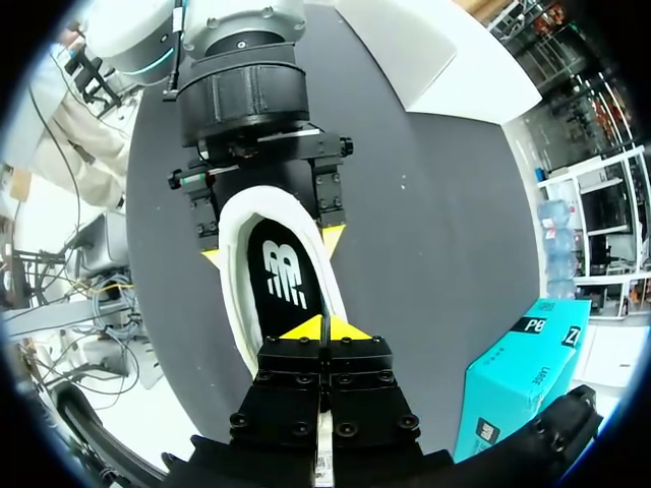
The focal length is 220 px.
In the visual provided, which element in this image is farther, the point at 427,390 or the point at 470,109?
the point at 470,109

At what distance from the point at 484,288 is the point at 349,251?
23.0 centimetres

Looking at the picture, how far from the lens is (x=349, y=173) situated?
0.235 metres

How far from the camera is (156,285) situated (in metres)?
0.182

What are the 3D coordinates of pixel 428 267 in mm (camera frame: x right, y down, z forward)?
(124, 34, 243)

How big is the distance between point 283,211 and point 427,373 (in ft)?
0.922

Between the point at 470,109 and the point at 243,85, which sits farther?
the point at 470,109

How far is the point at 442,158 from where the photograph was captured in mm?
267

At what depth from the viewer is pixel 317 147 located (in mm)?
144

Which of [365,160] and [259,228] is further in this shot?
[365,160]

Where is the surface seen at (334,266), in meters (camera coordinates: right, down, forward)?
(0.007, 0.028, 0.221)

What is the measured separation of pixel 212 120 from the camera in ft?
0.273

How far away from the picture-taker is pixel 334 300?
125mm

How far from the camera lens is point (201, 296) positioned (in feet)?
0.631

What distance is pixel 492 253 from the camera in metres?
0.270

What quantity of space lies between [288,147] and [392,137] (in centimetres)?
17.4

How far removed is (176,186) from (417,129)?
0.305 meters
